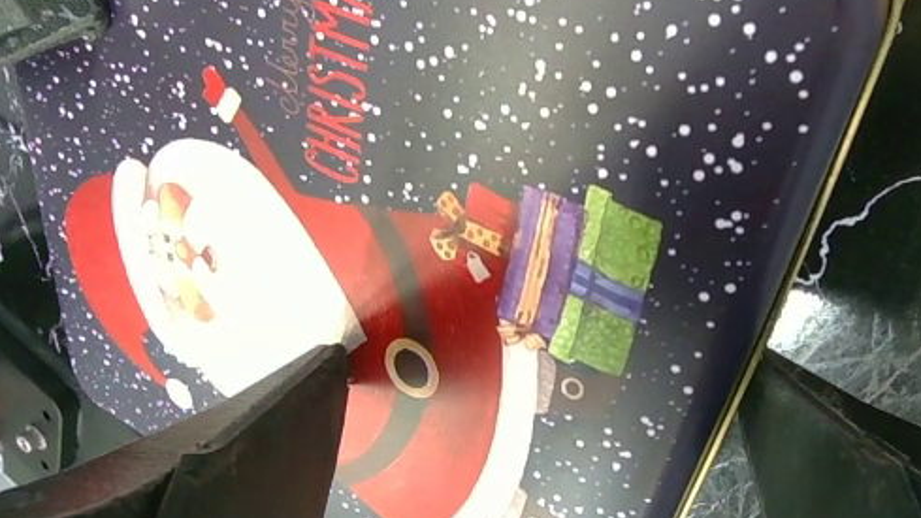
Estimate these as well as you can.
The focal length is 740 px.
What is the distance that the fingertips are from the Santa lid @ (108, 249) (cm)? Number only.
Answer:
10.7
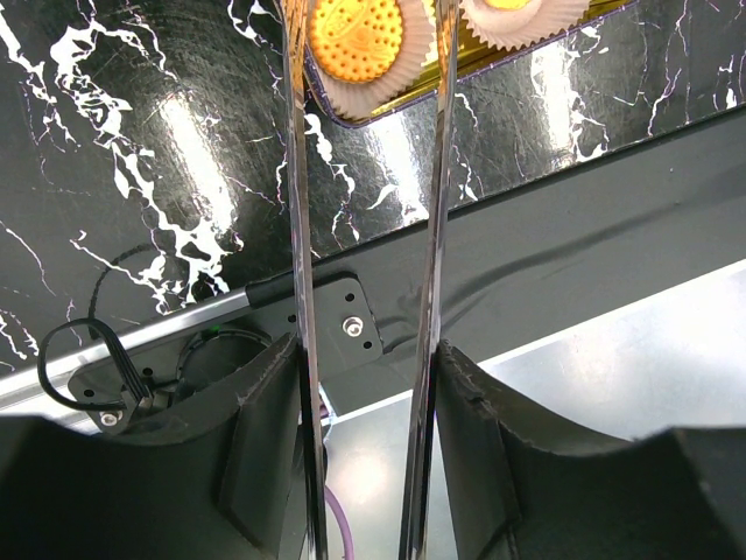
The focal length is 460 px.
What is the distance that the fingertips are from the orange cookie @ (356, 34) (cm)? Number only.
Answer:
16.7
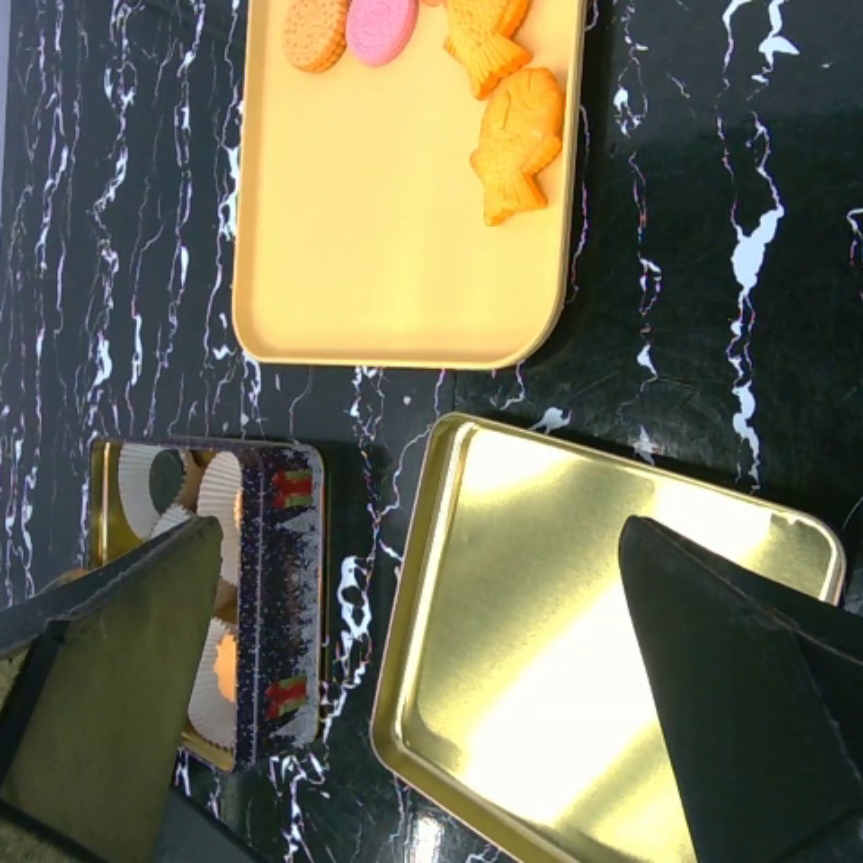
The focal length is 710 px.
What is the distance that the fingertips are from the round cookie @ (313, 26) (cm)? Number only.
Answer:
33.6
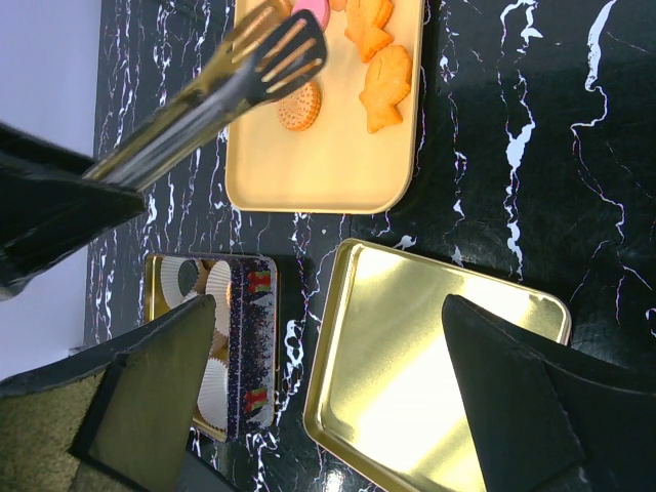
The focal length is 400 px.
What is the distance that the fingertips are from the orange cookie @ (387, 77) (cm)? Number only.
Answer:
21.0
